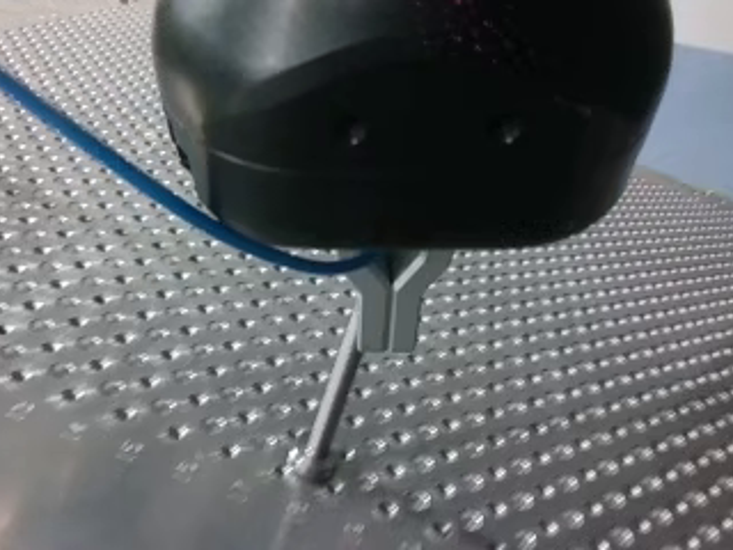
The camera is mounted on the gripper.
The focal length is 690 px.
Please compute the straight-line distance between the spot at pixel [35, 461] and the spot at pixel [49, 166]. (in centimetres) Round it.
23 cm.
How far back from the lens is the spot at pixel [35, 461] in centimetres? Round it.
22 cm.
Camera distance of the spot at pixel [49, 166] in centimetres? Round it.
39 cm.
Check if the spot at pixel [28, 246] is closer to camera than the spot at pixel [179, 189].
Yep.
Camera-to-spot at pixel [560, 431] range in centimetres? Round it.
32 cm.
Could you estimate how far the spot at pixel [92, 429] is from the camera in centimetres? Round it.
24 cm.
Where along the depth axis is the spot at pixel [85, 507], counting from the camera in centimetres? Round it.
21 cm.
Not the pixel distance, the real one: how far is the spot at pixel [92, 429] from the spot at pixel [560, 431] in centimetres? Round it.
20 cm.
